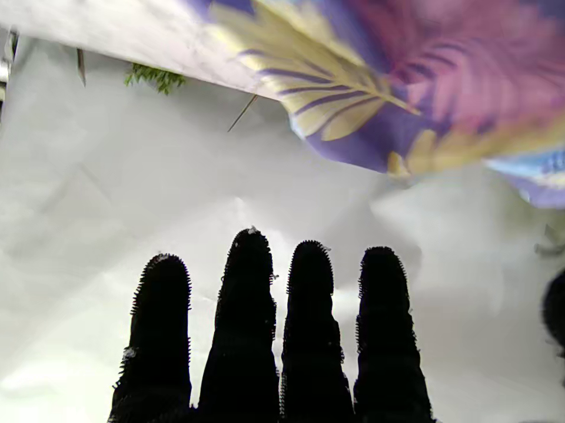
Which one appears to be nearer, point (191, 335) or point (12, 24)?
point (12, 24)

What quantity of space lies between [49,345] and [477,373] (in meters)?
0.946

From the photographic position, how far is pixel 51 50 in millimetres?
650

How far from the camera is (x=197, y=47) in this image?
0.427m

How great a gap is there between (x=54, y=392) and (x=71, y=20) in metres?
0.680

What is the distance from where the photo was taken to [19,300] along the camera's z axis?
25.13 inches

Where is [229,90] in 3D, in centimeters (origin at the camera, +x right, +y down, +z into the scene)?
(-10.8, -24.9, 67.1)

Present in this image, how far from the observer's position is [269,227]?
0.683 m

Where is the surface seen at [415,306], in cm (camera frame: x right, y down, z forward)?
(34.5, 24.7, 81.1)

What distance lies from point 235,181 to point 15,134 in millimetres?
427

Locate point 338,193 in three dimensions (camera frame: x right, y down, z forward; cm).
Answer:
(12.8, -4.1, 73.1)

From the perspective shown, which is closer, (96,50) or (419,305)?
(96,50)

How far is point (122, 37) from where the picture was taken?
0.464 meters

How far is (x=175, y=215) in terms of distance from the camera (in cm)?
64.9

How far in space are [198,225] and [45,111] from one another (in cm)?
36.4

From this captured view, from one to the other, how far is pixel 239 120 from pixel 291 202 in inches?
7.86

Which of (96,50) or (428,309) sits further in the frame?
(428,309)

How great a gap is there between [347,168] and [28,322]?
0.713 meters

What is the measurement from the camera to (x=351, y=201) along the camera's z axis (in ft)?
2.464

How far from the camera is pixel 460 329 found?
2.576 ft

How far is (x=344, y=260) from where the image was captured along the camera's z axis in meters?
0.756
